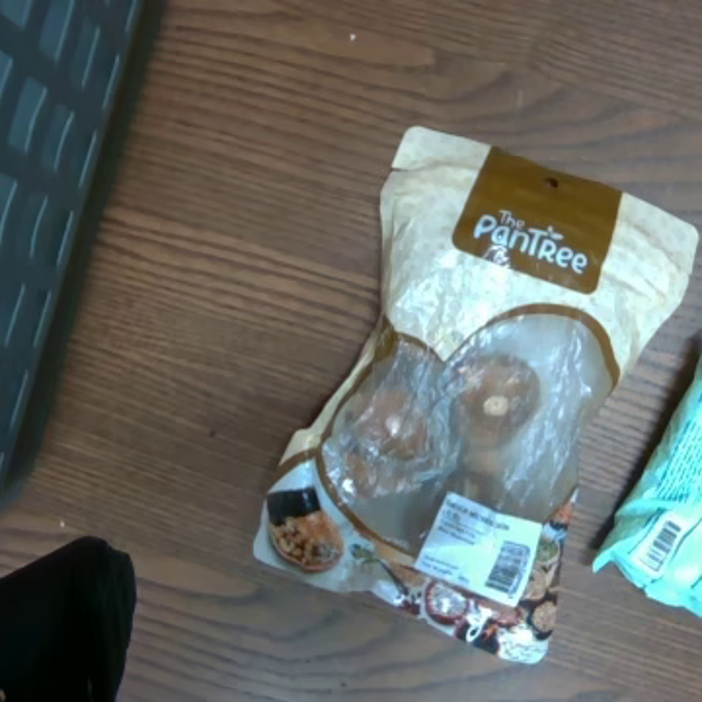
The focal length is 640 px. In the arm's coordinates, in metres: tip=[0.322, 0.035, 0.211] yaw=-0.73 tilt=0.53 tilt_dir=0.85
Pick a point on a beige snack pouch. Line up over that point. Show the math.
Beige snack pouch: pixel (418, 509)
Spot straight below the gripper: (426, 460)
Gap right in the picture ≈ -0.004 m
Gap up in the picture ≈ -0.021 m
Picture right, in the arm's axes = (cos(yaw), sin(yaw)) = (cos(-0.73), sin(-0.73)) = (0.745, -0.667)
Picture up, in the arm's axes = (-sin(yaw), cos(yaw)) = (0.667, 0.745)
Move = gap right × picture right + gap up × picture up = -0.004 × (0.745, -0.667) + (-0.021) × (0.667, 0.745) = (-0.017, -0.013) m
New position = tip + move = (0.322, 0.035) + (-0.017, -0.013) = (0.305, 0.022) m
Distance to move = √((-0.017)² + (-0.013)²) = 0.021 m
Lined up before the move (within 0.02 m)? 0.021 ≥ 0.02, so no
